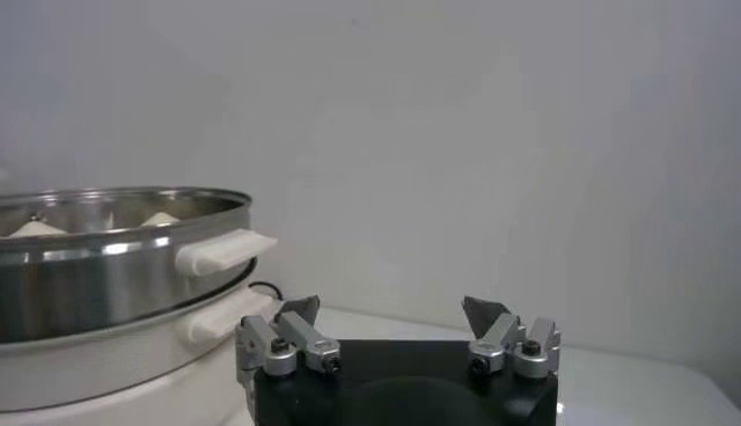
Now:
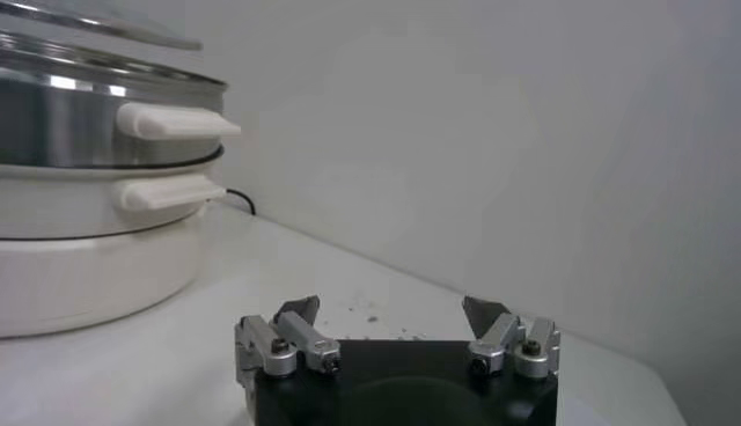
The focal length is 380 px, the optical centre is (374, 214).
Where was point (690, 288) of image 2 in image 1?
[713, 288]
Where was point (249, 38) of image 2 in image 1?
[248, 140]
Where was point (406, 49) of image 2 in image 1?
[396, 123]
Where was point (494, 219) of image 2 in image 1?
[513, 259]
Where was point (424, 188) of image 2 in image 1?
[440, 244]
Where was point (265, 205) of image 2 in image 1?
[291, 288]
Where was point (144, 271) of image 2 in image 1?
[211, 392]
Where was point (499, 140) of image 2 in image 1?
[500, 188]
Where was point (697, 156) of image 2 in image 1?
[682, 168]
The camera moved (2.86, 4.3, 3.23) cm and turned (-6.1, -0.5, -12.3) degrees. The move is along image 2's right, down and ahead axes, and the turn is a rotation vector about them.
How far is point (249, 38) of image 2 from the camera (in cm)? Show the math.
Same point in image 1: (248, 140)
Lens distortion: small
Without the rotation = (248, 140) rotated by (6.1, 0.5, 12.3) degrees = (271, 72)
Parallax in y = 72 − 38 = 34 px
Pixels from centre = 72 − 214 = -142 px
Depth = (focal length × move down − pixels from centre × move ahead) / parallax = (380 × 4.3 − (-142) × 3.23) / 34 = (1634 − (-458.66)) / 34 = 2092.66 / 34 = 61.5 cm
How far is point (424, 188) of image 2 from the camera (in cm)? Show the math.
Same point in image 1: (440, 244)
Lens distortion: small
Without the rotation = (440, 244) rotated by (6.1, 0.5, 12.3) degrees = (440, 217)
Parallax in y = 217 − 188 = 29 px
Pixels from centre = 217 − 214 = 3 px
Depth = (focal length × move down − pixels from centre × move ahead) / parallax = (380 × 4.3 − 3 × 3.23) / 29 = (1634 − 9.69) / 29 = 1624.31 / 29 = 56.0 cm
